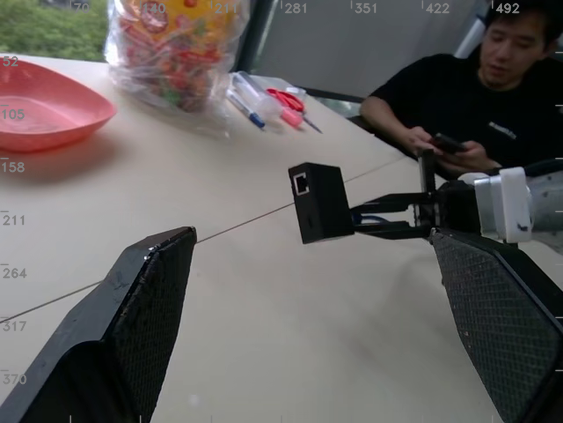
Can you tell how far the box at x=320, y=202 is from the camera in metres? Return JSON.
{"answer_m": 0.231}

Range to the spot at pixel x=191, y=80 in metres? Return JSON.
{"answer_m": 0.484}

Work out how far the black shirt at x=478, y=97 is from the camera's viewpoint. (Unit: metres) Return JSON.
{"answer_m": 0.921}

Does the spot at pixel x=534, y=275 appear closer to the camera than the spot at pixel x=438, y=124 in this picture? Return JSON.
{"answer": true}

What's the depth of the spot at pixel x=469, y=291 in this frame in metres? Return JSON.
{"answer_m": 0.082}

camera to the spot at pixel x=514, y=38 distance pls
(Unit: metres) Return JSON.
{"answer_m": 0.851}

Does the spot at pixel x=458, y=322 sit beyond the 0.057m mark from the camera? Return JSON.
{"answer": true}

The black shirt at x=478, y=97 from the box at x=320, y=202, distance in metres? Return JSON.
{"answer_m": 0.905}

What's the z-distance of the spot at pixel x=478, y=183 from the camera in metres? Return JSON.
{"answer_m": 0.262}

